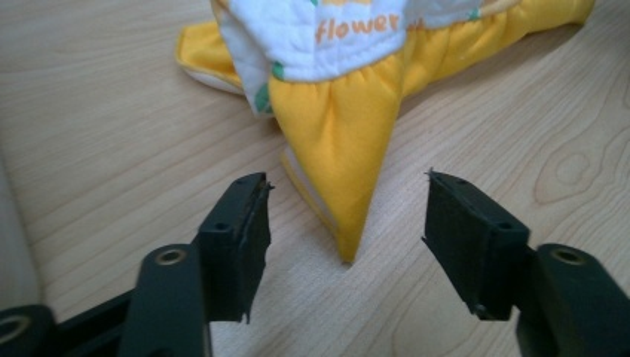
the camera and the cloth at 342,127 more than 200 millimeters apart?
no
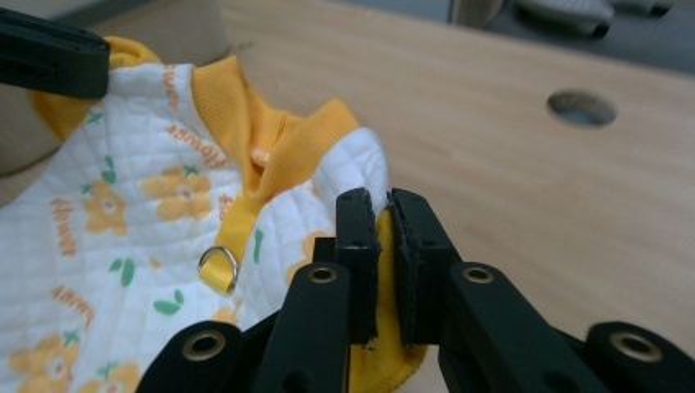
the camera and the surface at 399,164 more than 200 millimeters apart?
yes
